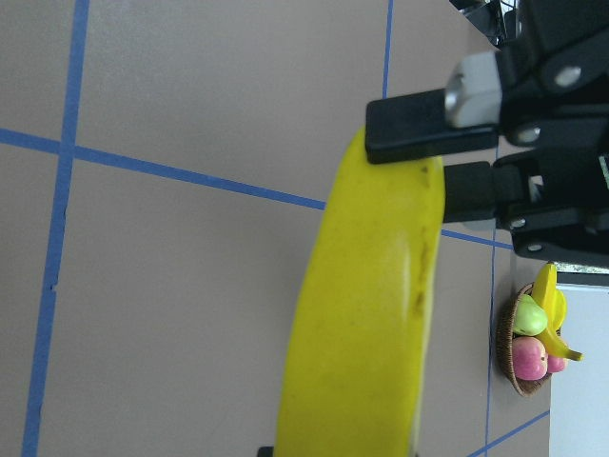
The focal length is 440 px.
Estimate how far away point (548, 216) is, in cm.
15.0
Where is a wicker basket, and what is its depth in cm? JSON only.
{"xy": [525, 387], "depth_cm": 91.2}
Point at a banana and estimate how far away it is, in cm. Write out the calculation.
Location: (360, 327)
Opposite edges: (300, 291), (431, 306)
Size in pixels = √((431 - 300)² + (306 - 291)²) = 132 px
Actual size ≈ 3.8 cm
Distance = focal length · actual size / size in pixels = 440 · 3.8 / 132 = 12.7 cm
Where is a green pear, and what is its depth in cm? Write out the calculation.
Location: (531, 318)
Opposite edges: (528, 335), (534, 301)
Size in pixels = √((534 - 528)² + (335 - 301)²) = 35 px
Actual size ≈ 6.8 cm
Distance = focal length · actual size / size in pixels = 440 · 6.8 / 35 = 85.5 cm
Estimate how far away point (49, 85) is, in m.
0.321
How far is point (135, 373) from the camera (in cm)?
36.5
